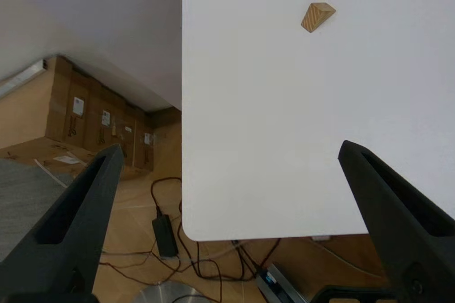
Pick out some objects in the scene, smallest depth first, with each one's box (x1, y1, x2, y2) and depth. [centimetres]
1. wooden block: [301, 3, 336, 33]; 42.8 cm
2. cardboard box: [62, 71, 90, 147]; 103.2 cm
3. cardboard box: [84, 79, 115, 153]; 112.5 cm
4. cardboard box: [118, 107, 136, 166]; 130.0 cm
5. black power adapter: [152, 208, 178, 257]; 130.1 cm
6. cardboard box: [134, 116, 154, 171]; 140.5 cm

